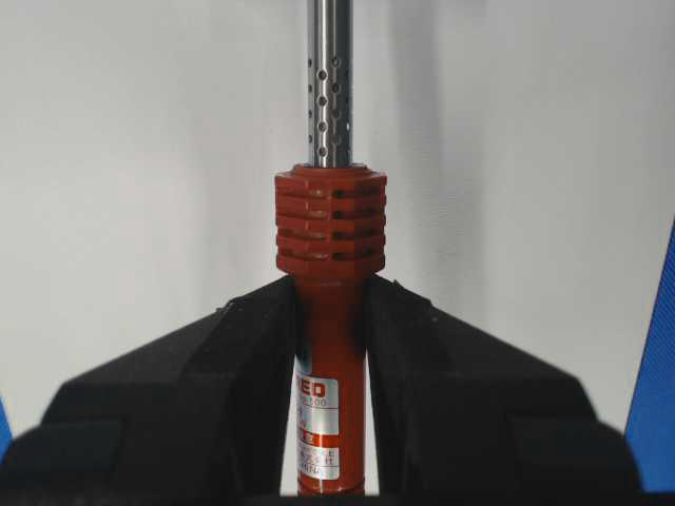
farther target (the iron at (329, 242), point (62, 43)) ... point (62, 43)
